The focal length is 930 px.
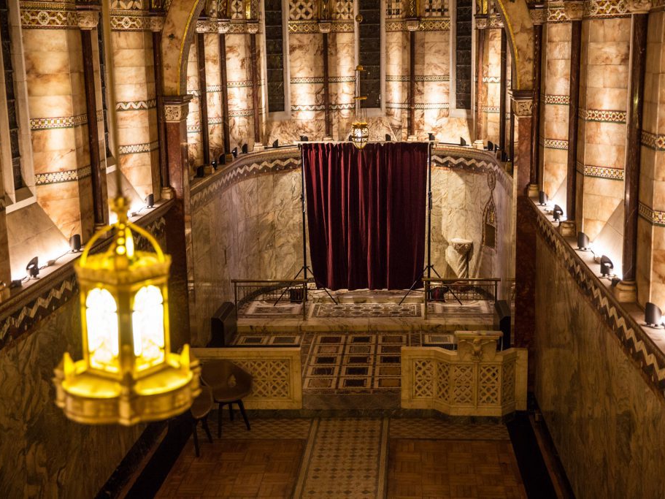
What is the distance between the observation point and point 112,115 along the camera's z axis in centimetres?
389

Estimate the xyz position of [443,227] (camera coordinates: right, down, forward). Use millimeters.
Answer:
(1921, -379, 16167)

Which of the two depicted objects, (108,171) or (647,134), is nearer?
(647,134)

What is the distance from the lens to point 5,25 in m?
8.84

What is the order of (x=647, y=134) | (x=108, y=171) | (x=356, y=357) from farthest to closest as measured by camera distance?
(x=356, y=357) > (x=108, y=171) > (x=647, y=134)

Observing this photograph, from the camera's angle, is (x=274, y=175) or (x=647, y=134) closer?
(x=647, y=134)

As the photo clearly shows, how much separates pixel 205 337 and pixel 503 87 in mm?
5727

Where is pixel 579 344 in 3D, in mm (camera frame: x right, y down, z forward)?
(2359, 907, 8911)

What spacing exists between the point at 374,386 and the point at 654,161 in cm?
602

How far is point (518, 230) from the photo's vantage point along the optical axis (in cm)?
1179

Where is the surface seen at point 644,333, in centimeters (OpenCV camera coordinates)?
(216, 58, 644)

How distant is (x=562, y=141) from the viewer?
11.0 metres

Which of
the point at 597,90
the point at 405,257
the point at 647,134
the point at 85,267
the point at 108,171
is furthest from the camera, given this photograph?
the point at 405,257

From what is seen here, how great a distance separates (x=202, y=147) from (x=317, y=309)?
3.25 meters

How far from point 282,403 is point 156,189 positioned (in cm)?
314

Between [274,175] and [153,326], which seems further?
[274,175]

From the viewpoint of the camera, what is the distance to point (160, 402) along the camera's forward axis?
12.2 ft

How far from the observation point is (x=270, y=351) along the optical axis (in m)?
11.5

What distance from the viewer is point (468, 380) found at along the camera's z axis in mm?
11357

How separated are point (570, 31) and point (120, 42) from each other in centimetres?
533

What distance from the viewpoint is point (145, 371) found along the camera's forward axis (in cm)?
377

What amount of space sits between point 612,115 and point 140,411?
6.72 m

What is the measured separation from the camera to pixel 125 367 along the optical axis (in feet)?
12.1
